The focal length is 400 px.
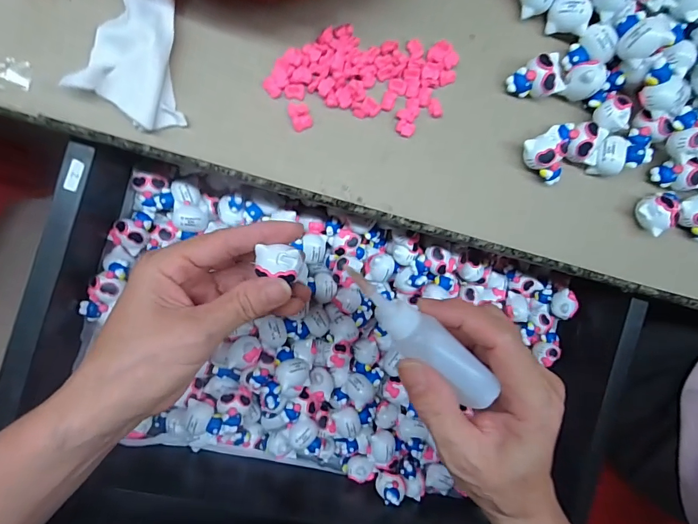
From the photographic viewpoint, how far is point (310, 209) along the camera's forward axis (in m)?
0.34

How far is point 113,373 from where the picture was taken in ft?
0.61

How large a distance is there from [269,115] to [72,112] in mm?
111

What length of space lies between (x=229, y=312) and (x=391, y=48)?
191 millimetres

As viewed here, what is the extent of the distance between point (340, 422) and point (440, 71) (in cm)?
27.2

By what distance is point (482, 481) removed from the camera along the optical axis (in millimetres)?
194

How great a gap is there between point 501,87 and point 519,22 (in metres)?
0.05

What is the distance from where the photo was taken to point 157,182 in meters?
0.32

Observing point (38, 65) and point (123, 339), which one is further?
point (38, 65)

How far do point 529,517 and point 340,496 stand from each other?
0.629 feet

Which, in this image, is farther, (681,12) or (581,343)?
(581,343)

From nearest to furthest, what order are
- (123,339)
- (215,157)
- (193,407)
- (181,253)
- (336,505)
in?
(123,339), (181,253), (215,157), (193,407), (336,505)

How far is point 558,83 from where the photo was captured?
10.45 inches

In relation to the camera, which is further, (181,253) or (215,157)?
(215,157)

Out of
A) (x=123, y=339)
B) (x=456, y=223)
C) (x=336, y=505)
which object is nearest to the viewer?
(x=123, y=339)

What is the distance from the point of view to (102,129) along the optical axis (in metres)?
0.24

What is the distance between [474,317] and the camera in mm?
193

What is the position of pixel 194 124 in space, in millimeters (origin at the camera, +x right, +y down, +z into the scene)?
(-92, -82, 242)

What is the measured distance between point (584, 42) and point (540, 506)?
0.939 ft

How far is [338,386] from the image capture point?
1.118 ft

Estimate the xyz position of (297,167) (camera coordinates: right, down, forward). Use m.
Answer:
(-0.033, -0.060, 0.255)

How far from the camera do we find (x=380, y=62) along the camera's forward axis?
0.844ft

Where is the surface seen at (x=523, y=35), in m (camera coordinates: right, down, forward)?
(0.118, -0.153, 0.274)
